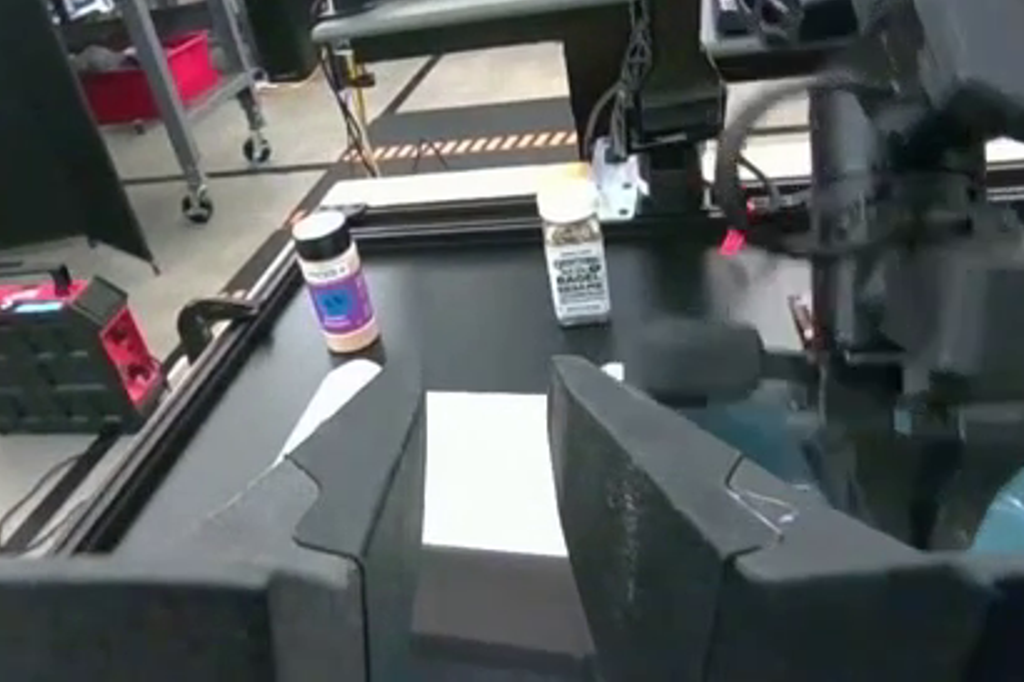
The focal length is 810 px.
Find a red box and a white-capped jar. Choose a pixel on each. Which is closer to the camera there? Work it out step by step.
Red box: pixel (121, 101), depth: about 325.7 cm
White-capped jar: pixel (565, 201), depth: about 61.2 cm
Compare the depths: 61.2 < 325.7
Closer: white-capped jar
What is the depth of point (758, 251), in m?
0.677
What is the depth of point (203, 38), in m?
3.387
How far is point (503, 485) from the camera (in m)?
0.410
